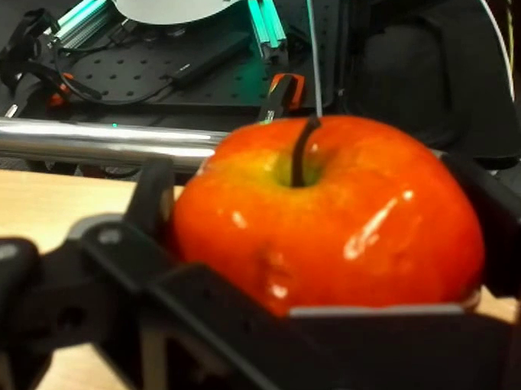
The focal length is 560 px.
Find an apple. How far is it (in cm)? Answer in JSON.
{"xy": [331, 216], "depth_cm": 12.2}
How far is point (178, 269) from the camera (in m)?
0.096
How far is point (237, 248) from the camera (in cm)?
12.4
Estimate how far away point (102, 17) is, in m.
0.641
